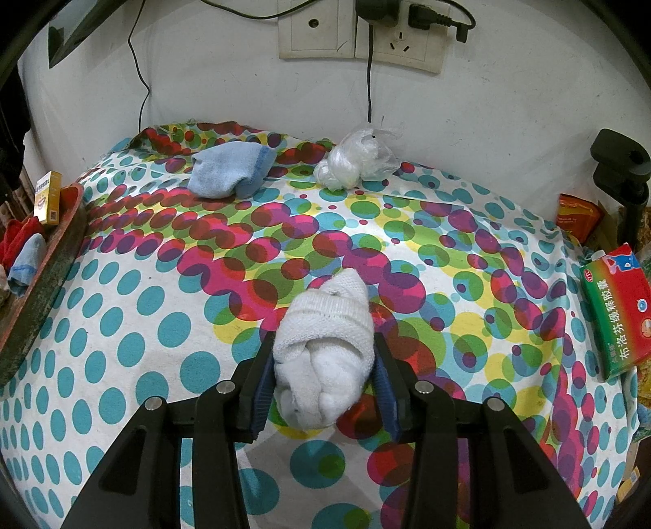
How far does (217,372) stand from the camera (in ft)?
0.371

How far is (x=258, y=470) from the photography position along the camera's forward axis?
0.273 feet

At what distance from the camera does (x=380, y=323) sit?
134 mm

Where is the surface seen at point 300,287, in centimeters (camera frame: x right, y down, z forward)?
(-1.5, 0.8, 14.8)

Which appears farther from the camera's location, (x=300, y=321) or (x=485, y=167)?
(x=485, y=167)

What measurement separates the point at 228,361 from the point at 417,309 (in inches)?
4.28

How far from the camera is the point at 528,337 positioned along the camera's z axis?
4.84 inches

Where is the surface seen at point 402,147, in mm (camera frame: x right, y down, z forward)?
(82, -138, 238)

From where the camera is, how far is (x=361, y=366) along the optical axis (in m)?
0.089

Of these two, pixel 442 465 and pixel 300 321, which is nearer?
pixel 442 465

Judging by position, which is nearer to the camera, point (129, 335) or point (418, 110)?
point (129, 335)

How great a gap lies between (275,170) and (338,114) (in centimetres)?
9.4

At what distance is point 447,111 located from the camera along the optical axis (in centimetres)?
18.9

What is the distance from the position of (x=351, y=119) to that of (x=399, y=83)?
6.8 cm

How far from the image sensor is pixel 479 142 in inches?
7.83

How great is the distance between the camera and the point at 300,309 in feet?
0.320

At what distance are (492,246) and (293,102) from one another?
25.3cm
